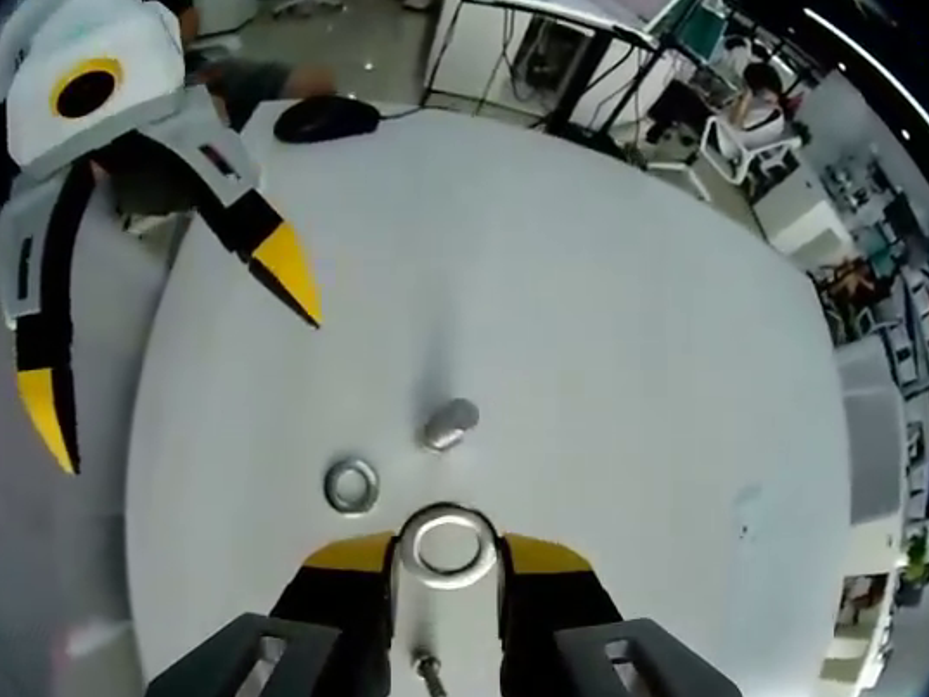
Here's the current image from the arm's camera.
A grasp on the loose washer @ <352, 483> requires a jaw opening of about 34 millimeters.
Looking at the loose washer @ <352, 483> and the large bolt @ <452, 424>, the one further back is the loose washer.
